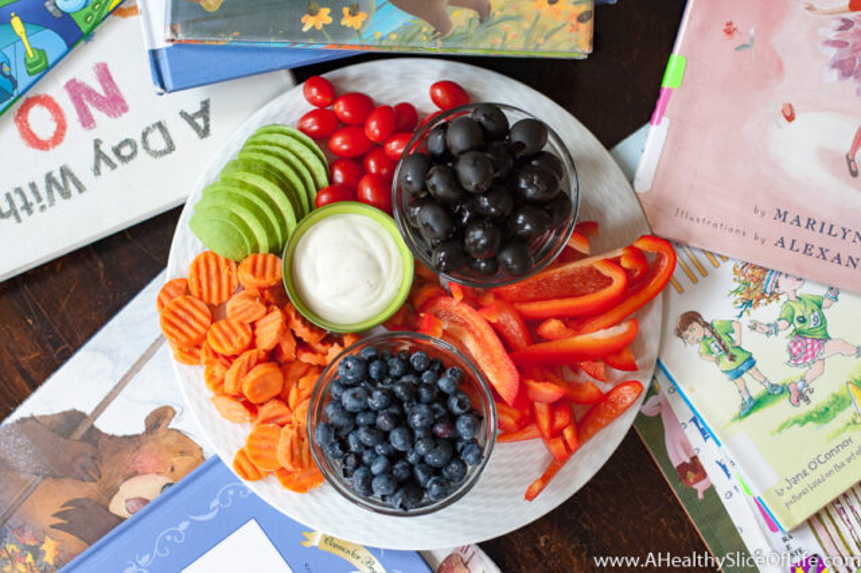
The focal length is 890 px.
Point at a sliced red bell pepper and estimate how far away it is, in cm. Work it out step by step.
Location: (577, 346)
Edge pixels: (514, 362), (635, 332)
Size in the image = √((635 − 514)² + (362 − 332)²) = 125 px
Physical size ≈ 7.9 cm
Depth = focal length × physical size / size in the image = 890 × 7.9 / 125 = 56.2 cm
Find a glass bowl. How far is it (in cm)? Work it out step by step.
Location: (467, 385)
Edge pixels: (315, 460), (484, 379)
Size in the image = √((484 − 315)² + (460 − 379)²) = 187 px
Physical size ≈ 11.5 cm
Depth = focal length × physical size / size in the image = 890 × 11.5 / 187 = 54.7 cm
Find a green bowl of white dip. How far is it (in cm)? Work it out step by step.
Location: (347, 266)
Edge pixels: (326, 206), (367, 328)
Size in the image = √((367 − 326)² + (328 − 206)²) = 129 px
Physical size ≈ 8.1 cm
Depth = focal length × physical size / size in the image = 890 × 8.1 / 129 = 55.9 cm
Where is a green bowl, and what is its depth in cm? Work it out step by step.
Location: (347, 211)
Edge pixels: (307, 217), (390, 315)
Size in the image = √((390 − 307)² + (315 − 217)²) = 128 px
Physical size ≈ 8.1 cm
Depth = focal length × physical size / size in the image = 890 × 8.1 / 128 = 56.3 cm
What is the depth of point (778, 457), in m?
0.606
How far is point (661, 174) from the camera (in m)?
0.599
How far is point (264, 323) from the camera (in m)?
0.571
